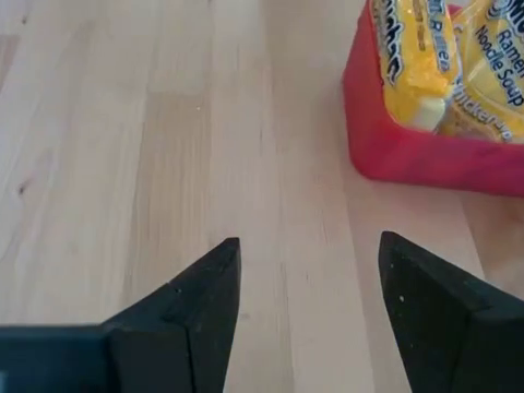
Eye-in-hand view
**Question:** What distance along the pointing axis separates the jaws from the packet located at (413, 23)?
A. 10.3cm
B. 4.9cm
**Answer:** A.

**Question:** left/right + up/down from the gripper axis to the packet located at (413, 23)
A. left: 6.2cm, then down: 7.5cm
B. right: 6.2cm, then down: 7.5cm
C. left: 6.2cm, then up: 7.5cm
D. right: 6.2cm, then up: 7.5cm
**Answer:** D.

